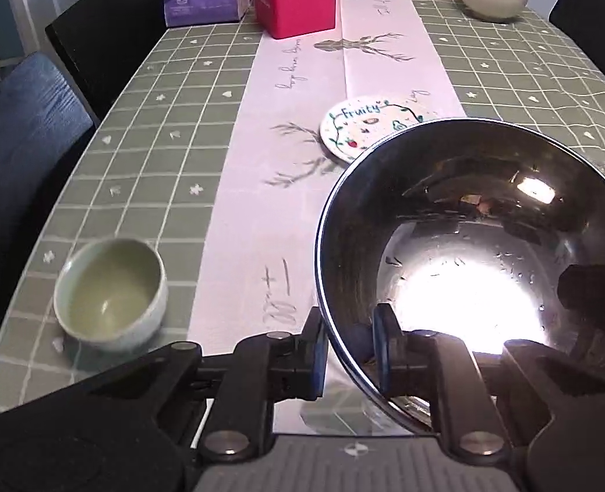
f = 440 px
how far past point <225, 334> is point <110, 184>, depth-wise
0.118 m.
Which is nearer to the camera, would you say: point <303, 90> or point <8, 182>?
Point <8, 182>.
Estimate the true distance between point <225, 334> and point <57, 171>.
0.335 m.
Work out how far point <431, 117> is from the camera's viewpoint.
0.479 m.
farther from camera: point <508, 257> or point <57, 171>?
Point <57, 171>.
